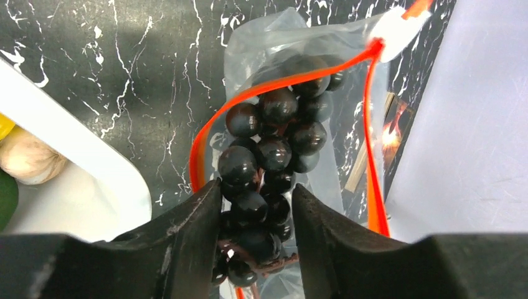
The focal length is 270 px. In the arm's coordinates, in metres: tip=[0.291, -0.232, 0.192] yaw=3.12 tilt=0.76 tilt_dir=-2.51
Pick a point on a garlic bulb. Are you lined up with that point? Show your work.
Garlic bulb: at (32, 162)
Spot straight below the gripper: (255, 185)
Offset right in the picture ~ -0.105 m
Offset up in the picture ~ -0.008 m, ignoring height (the point only appears above the landing spot because of the viewpoint)
Picture right, in the arm's axes = (cos(yaw), sin(yaw)) = (cos(3.12), sin(3.12)) = (-1.000, 0.022)
Picture up, in the arm's axes = (-sin(yaw), cos(yaw)) = (-0.022, -1.000)
Move = offset right * picture right + offset up * picture up = -0.105 * (-1.000, 0.022) + (-0.008) * (-0.022, -1.000) = (0.105, 0.006) m
Target = tip + move = (0.291, -0.232) + (0.105, 0.006) = (0.396, -0.226) m
Length of the move = sqrt(0.105**2 + 0.006**2) = 0.105 m
Lined up (within 0.02 m)? 0.105 >= 0.02, so no
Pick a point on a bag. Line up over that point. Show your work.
Bag: at (294, 99)
Spot straight below the gripper: (255, 185)
Offset right in the picture ~ 0.018 m
Offset up in the picture ~ 0.047 m
Picture right, in the arm's axes = (cos(yaw), sin(yaw)) = (cos(3.12), sin(3.12)) = (-1.000, 0.022)
Picture up, in the arm's axes = (-sin(yaw), cos(yaw)) = (-0.022, -1.000)
Move = offset right * picture right + offset up * picture up = 0.018 * (-1.000, 0.022) + 0.047 * (-0.022, -1.000) = (-0.019, -0.047) m
Target = tip + move = (0.291, -0.232) + (-0.019, -0.047) = (0.272, -0.279) m
Length of the move = sqrt((-0.019)**2 + (-0.047)**2) = 0.051 m
Lined up to begin with (within 0.02 m)? 0.051 >= 0.02, so no
